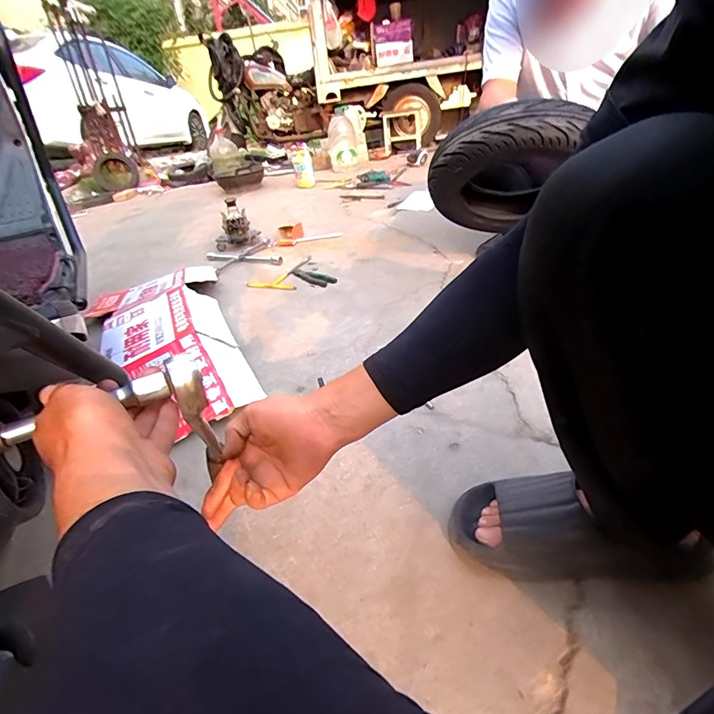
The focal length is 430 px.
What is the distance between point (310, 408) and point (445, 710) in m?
0.315

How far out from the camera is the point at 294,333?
1064 millimetres

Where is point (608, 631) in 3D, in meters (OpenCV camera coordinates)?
(0.260, 0.283, 0.444)

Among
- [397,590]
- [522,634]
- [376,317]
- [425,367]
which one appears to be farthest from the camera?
[376,317]

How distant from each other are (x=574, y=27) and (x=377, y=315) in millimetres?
841

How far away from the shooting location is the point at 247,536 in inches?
23.62

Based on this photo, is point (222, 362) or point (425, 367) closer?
point (425, 367)

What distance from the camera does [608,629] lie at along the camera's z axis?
445 millimetres

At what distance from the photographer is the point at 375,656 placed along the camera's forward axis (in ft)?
1.482

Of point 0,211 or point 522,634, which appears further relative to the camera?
point 0,211

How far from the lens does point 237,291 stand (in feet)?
4.419

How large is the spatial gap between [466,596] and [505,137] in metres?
0.778

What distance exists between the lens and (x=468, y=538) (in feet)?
1.727

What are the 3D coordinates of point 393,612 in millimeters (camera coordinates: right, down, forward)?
(41, 289, 486)

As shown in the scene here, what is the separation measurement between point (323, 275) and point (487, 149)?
683 mm

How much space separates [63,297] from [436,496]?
0.617 metres

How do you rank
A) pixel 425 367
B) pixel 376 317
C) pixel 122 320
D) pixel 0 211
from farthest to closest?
pixel 376 317, pixel 122 320, pixel 0 211, pixel 425 367

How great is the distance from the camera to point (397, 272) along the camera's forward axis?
141.6cm

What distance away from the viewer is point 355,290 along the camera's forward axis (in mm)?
1297

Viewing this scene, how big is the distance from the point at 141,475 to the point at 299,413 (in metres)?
0.187

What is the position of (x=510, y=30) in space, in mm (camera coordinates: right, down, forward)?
(388, -823, 1085)

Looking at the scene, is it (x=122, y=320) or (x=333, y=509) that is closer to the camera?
(x=333, y=509)

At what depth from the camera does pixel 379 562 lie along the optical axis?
1.764 ft
